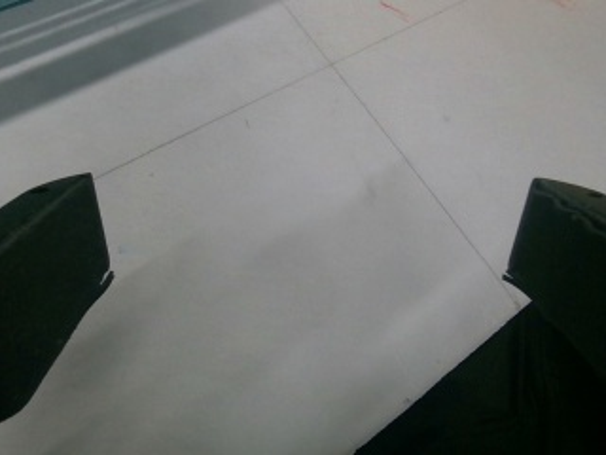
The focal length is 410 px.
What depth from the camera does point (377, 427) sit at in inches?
4.64

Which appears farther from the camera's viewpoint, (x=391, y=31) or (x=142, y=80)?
(x=391, y=31)

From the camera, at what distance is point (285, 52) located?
15.4 centimetres

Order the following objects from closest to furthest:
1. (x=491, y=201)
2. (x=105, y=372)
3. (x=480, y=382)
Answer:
(x=105, y=372)
(x=480, y=382)
(x=491, y=201)

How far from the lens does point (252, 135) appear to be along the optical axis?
0.458ft

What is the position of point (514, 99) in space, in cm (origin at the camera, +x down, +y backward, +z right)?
(-5.1, -16.9, 8.5)

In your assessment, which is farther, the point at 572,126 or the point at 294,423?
the point at 572,126

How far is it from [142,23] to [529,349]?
0.565 ft

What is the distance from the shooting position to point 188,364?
11.2 cm

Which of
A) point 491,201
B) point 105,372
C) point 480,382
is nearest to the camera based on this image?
point 105,372

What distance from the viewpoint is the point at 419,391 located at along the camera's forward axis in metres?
0.12

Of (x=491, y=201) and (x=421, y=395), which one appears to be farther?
(x=491, y=201)

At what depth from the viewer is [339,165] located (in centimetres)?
14.3

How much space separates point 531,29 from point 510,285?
0.12 metres

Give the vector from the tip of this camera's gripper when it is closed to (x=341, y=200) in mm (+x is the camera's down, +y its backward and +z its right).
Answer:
(-5, -31, 14)

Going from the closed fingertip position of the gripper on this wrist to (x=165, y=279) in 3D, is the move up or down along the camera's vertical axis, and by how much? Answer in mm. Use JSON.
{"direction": "down", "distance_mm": 20}

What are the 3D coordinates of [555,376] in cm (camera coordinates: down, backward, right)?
(4.6, -13.2, 7.9)

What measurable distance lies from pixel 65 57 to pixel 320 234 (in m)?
0.10

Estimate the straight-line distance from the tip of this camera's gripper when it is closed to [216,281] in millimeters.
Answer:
35

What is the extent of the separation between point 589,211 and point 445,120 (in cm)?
10.1

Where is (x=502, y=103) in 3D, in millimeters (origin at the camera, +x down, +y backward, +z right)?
(-49, -167, 79)

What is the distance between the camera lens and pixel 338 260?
13.2cm

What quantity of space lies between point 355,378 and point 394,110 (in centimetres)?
9.6

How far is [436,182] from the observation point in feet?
0.49

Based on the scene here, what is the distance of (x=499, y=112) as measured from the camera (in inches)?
6.51

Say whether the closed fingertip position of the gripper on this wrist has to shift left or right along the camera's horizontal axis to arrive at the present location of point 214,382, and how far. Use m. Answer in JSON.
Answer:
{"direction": "left", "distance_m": 0.023}

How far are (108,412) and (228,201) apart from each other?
0.07 meters
